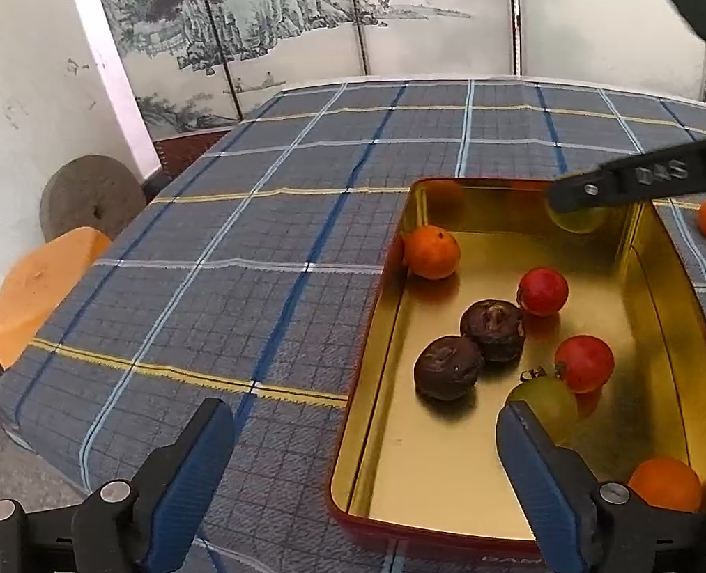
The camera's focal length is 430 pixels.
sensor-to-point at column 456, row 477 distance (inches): 7.4
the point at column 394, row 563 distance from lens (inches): 6.4
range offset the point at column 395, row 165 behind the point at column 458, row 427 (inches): 8.1
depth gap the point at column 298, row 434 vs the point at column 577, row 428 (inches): 1.2
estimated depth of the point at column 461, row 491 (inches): 7.2
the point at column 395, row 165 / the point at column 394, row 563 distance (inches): 13.8
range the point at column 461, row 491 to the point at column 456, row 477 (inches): 0.3
